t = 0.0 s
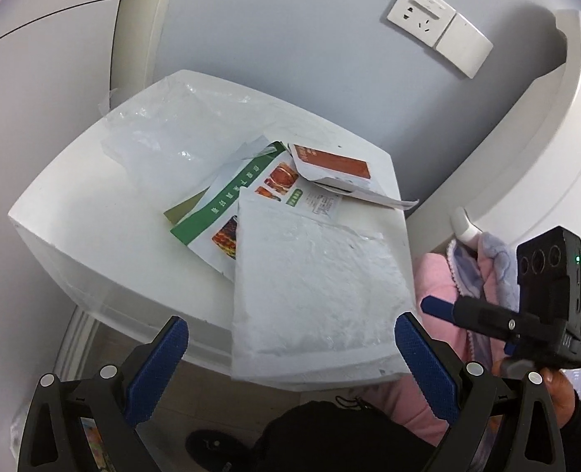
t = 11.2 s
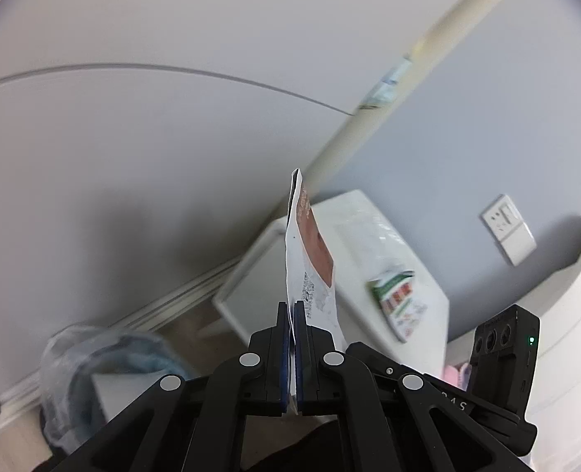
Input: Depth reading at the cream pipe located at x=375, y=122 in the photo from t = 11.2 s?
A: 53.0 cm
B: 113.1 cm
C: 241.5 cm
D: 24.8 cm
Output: A: 53.0 cm
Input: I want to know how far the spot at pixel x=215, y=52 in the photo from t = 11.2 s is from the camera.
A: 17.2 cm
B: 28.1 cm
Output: A: 17.2 cm
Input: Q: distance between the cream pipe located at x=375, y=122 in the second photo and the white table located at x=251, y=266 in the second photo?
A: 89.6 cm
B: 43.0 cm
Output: B: 43.0 cm
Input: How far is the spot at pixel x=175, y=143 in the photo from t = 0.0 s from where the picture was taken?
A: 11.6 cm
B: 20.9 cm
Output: B: 20.9 cm
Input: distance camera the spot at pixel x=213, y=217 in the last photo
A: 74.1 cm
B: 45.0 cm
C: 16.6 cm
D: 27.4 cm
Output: B: 45.0 cm
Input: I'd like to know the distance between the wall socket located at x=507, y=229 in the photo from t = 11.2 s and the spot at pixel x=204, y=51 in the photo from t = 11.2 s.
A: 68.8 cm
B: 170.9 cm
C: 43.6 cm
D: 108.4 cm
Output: A: 68.8 cm
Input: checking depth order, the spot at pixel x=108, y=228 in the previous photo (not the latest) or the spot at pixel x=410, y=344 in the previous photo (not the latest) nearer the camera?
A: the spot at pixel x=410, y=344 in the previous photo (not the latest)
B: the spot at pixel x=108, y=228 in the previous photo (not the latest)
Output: A: the spot at pixel x=410, y=344 in the previous photo (not the latest)
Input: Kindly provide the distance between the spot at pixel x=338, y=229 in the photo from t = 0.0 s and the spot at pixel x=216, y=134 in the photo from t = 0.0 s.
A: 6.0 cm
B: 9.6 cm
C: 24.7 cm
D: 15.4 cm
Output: D: 15.4 cm
